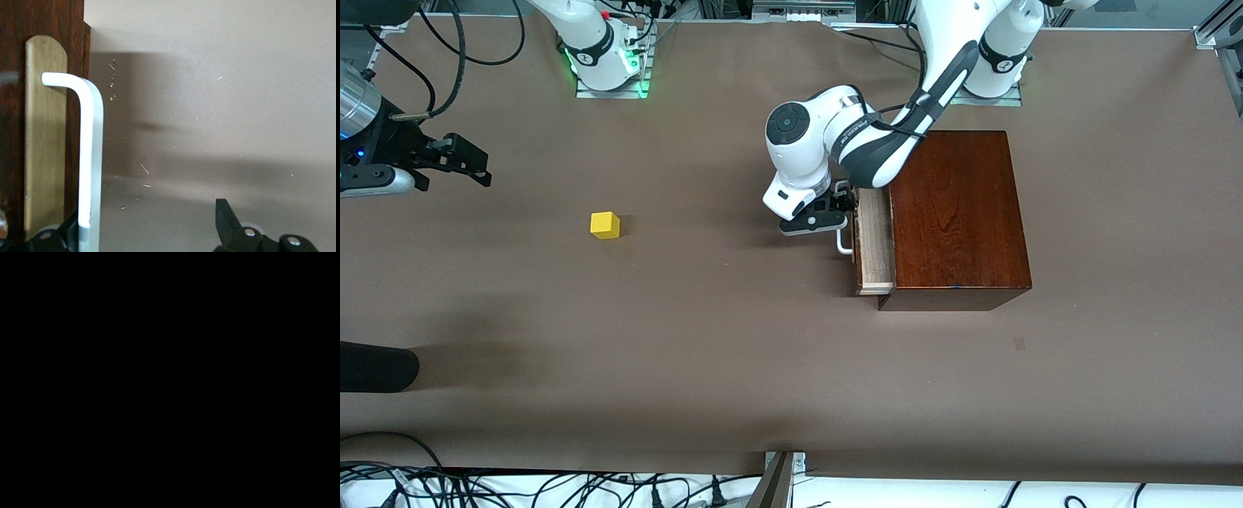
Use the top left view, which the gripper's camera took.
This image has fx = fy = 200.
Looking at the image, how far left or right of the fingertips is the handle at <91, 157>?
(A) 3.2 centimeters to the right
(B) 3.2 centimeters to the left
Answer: (B)
